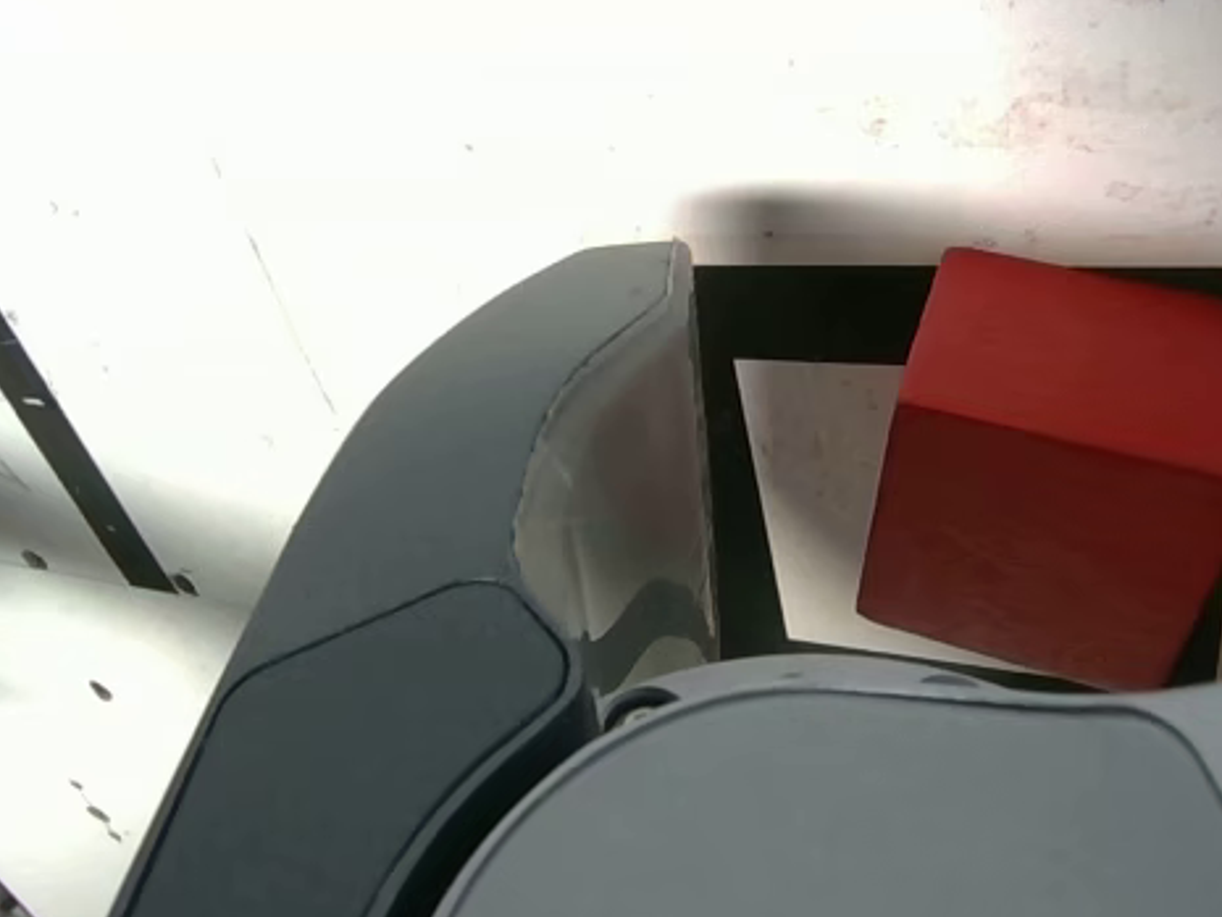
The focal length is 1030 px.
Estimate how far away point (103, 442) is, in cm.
26.5
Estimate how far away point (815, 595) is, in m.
0.203
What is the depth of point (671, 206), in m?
0.164
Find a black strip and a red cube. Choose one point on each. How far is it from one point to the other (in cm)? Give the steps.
Black strip: pixel (32, 411), depth ~ 26.8 cm
Red cube: pixel (1065, 492), depth ~ 11.7 cm
Difference in the image plane ~ 21.4 cm
Depth difference = 26.8 - 11.7 = 15.1 cm
Total distance = sqrt(difference in the image plane**2 + depth difference**2) = sqrt(21.4**2 + 15.1**2) = 26.2 cm
